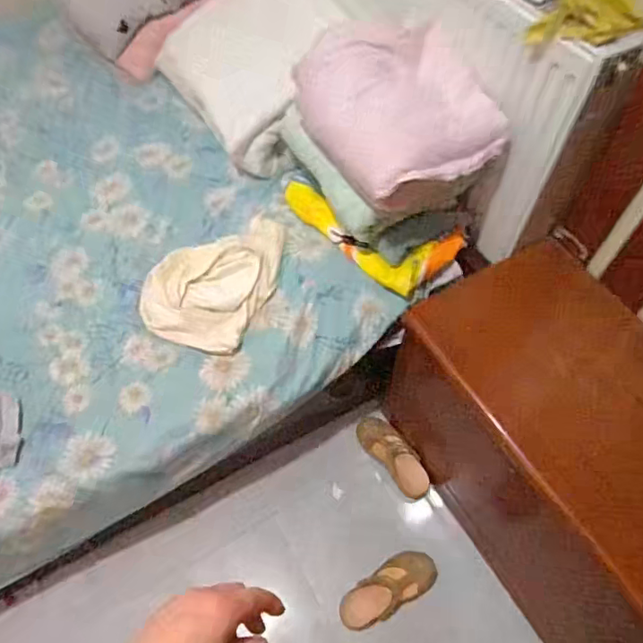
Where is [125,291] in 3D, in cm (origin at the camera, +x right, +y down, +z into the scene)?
(-42.6, -6.5, 117.4)

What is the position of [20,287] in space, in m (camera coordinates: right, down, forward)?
(-0.654, -0.073, 1.169)

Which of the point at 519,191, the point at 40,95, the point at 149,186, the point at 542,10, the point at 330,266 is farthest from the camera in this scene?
the point at 40,95

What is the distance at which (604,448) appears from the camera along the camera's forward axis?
1.129 m

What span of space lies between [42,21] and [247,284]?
4.162 ft

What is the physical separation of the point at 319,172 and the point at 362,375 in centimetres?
57.6

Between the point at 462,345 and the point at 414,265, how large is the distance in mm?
269

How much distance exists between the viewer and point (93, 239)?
1235mm

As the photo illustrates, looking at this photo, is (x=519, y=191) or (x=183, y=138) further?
(x=183, y=138)

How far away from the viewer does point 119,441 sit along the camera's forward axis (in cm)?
102.7

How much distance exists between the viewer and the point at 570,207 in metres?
1.087

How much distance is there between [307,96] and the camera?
1049mm

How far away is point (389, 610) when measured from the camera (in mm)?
1236

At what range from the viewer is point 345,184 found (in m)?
1.060

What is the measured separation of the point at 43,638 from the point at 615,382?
4.679 feet

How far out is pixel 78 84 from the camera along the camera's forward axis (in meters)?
1.465

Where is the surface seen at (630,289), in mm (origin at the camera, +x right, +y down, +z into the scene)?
(608, -63, 1061)

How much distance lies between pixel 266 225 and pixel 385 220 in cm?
28.4

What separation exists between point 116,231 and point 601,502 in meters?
1.226

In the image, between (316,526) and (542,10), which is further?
(316,526)

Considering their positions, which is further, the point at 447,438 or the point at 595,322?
the point at 447,438

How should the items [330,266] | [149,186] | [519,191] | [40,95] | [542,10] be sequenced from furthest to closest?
1. [40,95]
2. [149,186]
3. [330,266]
4. [519,191]
5. [542,10]

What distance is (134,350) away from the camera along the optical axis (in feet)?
3.653
